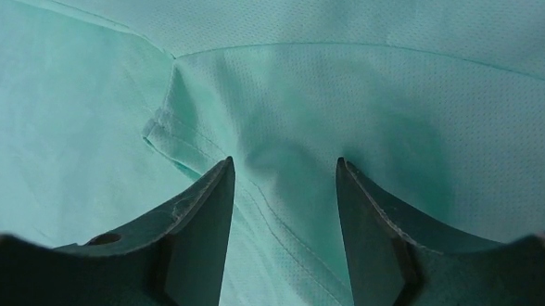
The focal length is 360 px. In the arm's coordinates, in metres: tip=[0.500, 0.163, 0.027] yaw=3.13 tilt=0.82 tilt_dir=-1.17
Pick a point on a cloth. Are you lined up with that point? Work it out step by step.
Cloth: pixel (400, 35)
Going straight down, the gripper lands at: (295, 163)
Offset right in the image ≈ 0.043 m
Offset up in the image ≈ 0.054 m
Image right, in the arm's axes = (cos(yaw), sin(yaw)) = (cos(3.13), sin(3.13)) = (-1.000, 0.012)
Image up, in the arm's axes = (-sin(yaw), cos(yaw)) = (-0.012, -1.000)
Move = offset right × image right + offset up × image up = 0.043 × (-1.000, 0.012) + 0.054 × (-0.012, -1.000) = (-0.044, -0.053) m
New position = tip + move = (0.500, 0.163) + (-0.044, -0.053) = (0.456, 0.110) m
Length of the move = √((-0.044)² + (-0.053)²) = 0.069 m
Lined up (within 0.02 m)? 0.069 ≥ 0.02, so no
